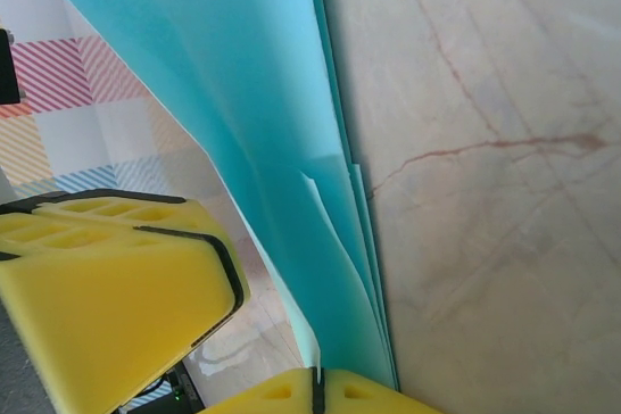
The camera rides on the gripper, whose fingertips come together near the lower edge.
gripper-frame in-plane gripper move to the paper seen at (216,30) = left 2.0 centimeters, up 6.9 centimeters
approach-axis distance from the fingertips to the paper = 2.3 centimeters
